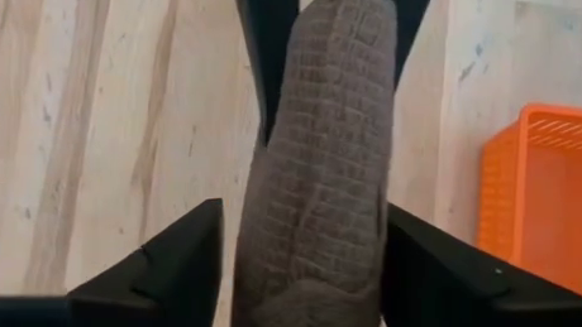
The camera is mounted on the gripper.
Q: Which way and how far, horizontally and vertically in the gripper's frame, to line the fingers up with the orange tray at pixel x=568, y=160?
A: 7.9 in to the right; 1.9 in down
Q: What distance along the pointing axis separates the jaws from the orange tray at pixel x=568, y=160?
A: Roughly 6.0 in
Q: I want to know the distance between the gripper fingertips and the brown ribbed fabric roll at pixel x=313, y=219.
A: Roughly 1.3 in
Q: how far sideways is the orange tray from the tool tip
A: 7.9 in to the right
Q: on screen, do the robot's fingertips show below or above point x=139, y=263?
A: Above
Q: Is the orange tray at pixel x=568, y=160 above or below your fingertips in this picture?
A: Above
